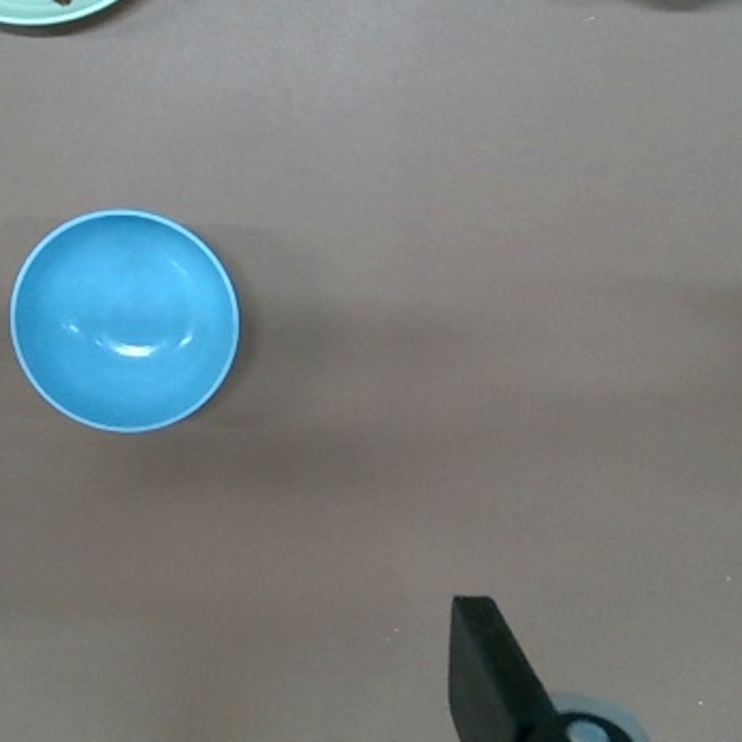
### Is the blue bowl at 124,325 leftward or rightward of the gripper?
left

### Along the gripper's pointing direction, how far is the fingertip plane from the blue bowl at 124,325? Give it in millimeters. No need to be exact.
374 mm

